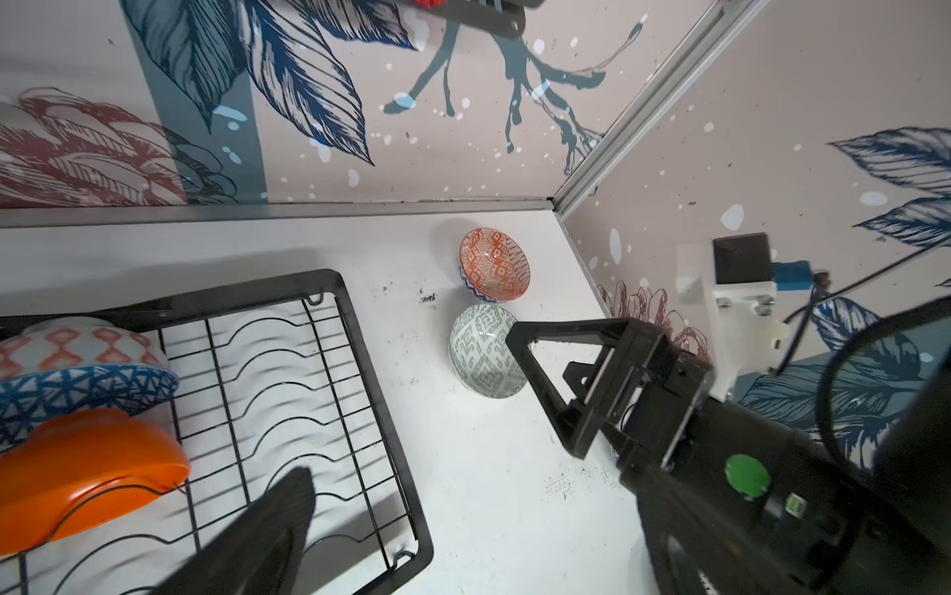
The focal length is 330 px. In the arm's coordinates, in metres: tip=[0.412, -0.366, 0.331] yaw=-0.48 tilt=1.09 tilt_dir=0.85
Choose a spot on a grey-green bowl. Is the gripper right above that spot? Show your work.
Grey-green bowl: pixel (483, 350)
Going straight down, the gripper lands at: (339, 511)
Gap right in the image ≈ 0.157 m
Gap up in the image ≈ 0.183 m
Image right, in the arm's axes = (cos(yaw), sin(yaw)) = (cos(-0.48), sin(-0.48)) = (0.887, -0.462)
Image up, in the arm's axes = (-sin(yaw), cos(yaw)) = (0.462, 0.887)
Move = gap right × image right + gap up × image up = 0.157 × (0.887, -0.462) + 0.183 × (0.462, 0.887) = (0.224, 0.090) m
Goal = tip + move = (0.412, -0.366) + (0.224, 0.090) = (0.636, -0.276) m
Length of the move = √(0.224² + 0.090²) = 0.241 m
Lined up (within 0.02 m)? 0.241 ≥ 0.02, so no
